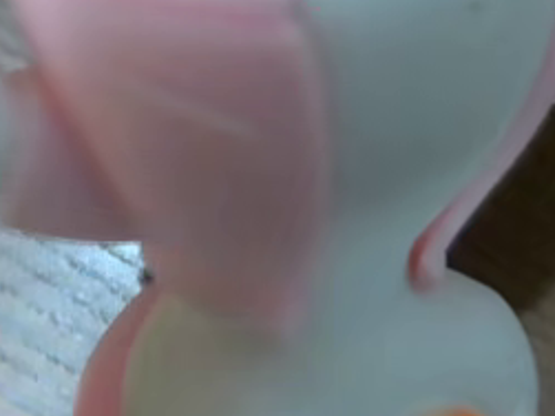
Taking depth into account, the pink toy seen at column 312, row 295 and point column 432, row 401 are 1.8 cm apart.
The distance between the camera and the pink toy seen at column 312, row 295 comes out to 7.0 cm.
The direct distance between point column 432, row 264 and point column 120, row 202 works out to 3.4 cm.
